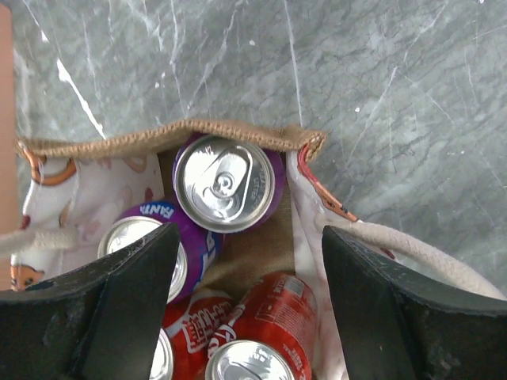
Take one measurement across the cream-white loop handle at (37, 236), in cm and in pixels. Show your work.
Real size ~ 1.0 cm
Edge pixels: (36, 228), (39, 249)
Size in the image = sqrt((39 - 36)**2 + (249 - 228)**2) = 21 px
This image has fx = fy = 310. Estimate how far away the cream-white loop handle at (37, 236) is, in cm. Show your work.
Distance = focal length * real size / size in the image = 310 * 1.0 / 21 = 14.8 cm
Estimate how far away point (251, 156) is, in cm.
16.1
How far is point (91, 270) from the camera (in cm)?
8.7
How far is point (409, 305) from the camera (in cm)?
7.0
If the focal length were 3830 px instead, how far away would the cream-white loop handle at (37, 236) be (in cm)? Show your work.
Distance = focal length * real size / size in the image = 3830 * 1.0 / 21 = 182.4 cm
